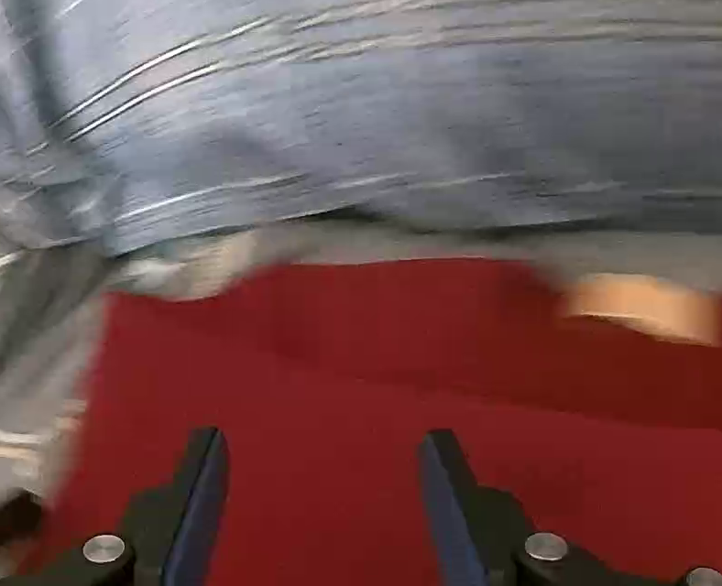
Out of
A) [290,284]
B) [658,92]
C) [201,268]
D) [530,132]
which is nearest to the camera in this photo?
[658,92]

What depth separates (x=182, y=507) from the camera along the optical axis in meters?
0.086

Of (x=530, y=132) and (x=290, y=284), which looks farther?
(x=290, y=284)

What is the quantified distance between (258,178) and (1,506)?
0.687 ft

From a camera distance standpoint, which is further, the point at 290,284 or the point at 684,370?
the point at 290,284

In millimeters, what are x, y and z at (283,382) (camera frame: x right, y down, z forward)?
(-29, 34, 210)

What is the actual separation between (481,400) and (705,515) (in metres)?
0.084

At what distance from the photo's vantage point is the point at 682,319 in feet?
0.586

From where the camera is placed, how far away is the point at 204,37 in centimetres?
25.7

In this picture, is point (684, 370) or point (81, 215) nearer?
point (684, 370)

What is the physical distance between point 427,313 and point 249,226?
147 millimetres

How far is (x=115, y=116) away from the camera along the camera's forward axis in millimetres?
320

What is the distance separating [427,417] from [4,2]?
377 millimetres

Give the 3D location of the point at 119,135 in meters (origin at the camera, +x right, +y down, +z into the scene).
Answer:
(-0.154, -0.102, 0.330)

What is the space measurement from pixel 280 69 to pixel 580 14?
0.450 ft

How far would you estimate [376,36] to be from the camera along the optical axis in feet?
0.726

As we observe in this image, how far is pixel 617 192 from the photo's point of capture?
0.732 feet

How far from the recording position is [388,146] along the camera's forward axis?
9.89 inches

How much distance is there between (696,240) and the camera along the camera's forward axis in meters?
0.212

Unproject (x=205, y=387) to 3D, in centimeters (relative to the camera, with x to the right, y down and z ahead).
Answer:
(-6.1, 3.8, 21.5)

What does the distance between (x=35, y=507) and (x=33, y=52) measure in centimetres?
30.4

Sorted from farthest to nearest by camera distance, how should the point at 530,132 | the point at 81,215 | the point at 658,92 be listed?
the point at 81,215 > the point at 530,132 > the point at 658,92

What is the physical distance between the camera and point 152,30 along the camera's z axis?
27.2 cm
